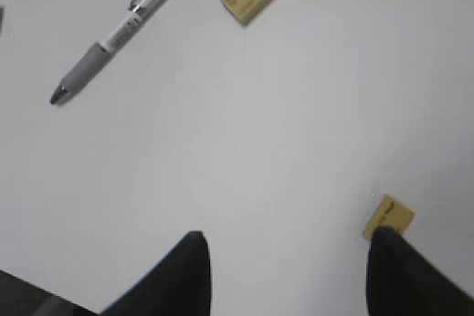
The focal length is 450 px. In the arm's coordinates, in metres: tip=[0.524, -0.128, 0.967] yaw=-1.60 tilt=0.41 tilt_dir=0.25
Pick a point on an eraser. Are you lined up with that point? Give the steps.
Eraser: at (393, 214)
Going straight down, the gripper lands at: (317, 197)
Offset right in the image: about 0.050 m
Offset up in the image: about -0.010 m
Image right, in the arm's axes = (cos(yaw), sin(yaw)) = (cos(-1.60), sin(-1.60)) = (-0.029, -1.000)
Image up, in the arm's axes = (-sin(yaw), cos(yaw)) = (1.000, -0.029)
Move = offset right * image right + offset up * image up = 0.050 * (-0.029, -1.000) + (-0.010) * (1.000, -0.029) = (-0.011, -0.050) m
New position = tip + move = (0.524, -0.128) + (-0.011, -0.050) = (0.513, -0.178) m
Distance to move = sqrt((-0.011)^2 + (-0.050)^2) = 0.051 m
Lined up (within 0.02 m)? 0.051 >= 0.02, so no
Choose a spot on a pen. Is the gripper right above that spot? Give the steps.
Pen: at (149, 1)
Going straight down, the gripper lands at: (317, 197)
Offset right in the image: about -0.117 m
Offset up in the image: about 0.136 m
Image right, in the arm's axes = (cos(yaw), sin(yaw)) = (cos(-1.60), sin(-1.60)) = (-0.029, -1.000)
Image up, in the arm's axes = (-sin(yaw), cos(yaw)) = (1.000, -0.029)
Move = offset right * image right + offset up * image up = -0.117 * (-0.029, -1.000) + 0.136 * (1.000, -0.029) = (0.139, 0.113) m
New position = tip + move = (0.524, -0.128) + (0.139, 0.113) = (0.663, -0.015) m
Distance to move = sqrt(0.139^2 + 0.113^2) = 0.179 m
Lined up (within 0.02 m)? 0.179 >= 0.02, so no
